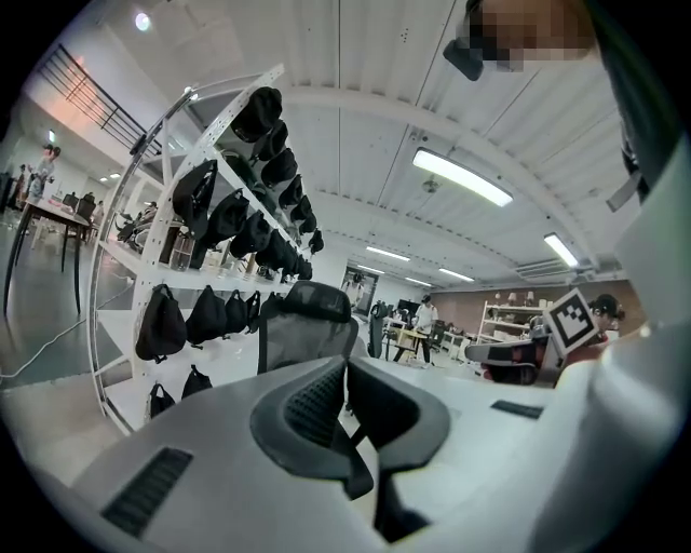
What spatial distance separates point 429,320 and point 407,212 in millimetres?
2395

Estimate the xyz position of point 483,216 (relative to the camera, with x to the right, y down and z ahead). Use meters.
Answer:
(2.333, -1.019, 2.148)

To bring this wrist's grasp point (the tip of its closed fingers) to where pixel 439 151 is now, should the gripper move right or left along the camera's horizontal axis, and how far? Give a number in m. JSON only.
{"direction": "right", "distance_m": 1.089}

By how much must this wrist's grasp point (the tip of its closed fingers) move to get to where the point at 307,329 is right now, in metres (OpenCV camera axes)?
(-0.197, 0.219, 0.698)

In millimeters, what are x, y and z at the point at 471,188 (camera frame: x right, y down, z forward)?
(1370, -957, 1361)

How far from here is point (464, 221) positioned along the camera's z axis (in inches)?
98.65

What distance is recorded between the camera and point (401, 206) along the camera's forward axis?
2.795 metres

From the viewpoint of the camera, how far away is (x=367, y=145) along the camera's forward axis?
169.6cm

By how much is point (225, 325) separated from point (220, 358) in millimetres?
327

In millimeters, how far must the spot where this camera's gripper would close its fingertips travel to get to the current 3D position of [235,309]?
795

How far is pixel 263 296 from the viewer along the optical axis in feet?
3.699

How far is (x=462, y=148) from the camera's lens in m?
1.114

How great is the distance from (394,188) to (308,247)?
1673 mm

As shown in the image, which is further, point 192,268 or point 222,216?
point 192,268

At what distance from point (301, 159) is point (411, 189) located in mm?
1745

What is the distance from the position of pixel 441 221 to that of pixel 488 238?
1.103 metres

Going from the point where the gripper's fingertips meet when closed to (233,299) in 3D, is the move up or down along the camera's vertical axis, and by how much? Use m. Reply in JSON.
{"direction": "down", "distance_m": 0.058}

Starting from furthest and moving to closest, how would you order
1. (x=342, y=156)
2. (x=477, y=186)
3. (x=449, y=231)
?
(x=449, y=231) > (x=342, y=156) > (x=477, y=186)

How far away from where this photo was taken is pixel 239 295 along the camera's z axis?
2.481ft

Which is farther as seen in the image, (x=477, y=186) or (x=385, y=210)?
(x=385, y=210)

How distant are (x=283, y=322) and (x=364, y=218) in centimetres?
338.9

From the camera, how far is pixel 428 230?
2.999 metres

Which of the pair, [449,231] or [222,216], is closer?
[222,216]

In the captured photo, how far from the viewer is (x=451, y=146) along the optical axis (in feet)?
4.147

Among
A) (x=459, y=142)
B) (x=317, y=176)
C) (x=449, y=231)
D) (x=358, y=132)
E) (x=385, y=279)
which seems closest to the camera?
(x=459, y=142)

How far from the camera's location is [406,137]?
141.8 cm

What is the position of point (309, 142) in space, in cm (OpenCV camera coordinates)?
(-47.0, -185.0, 182.6)
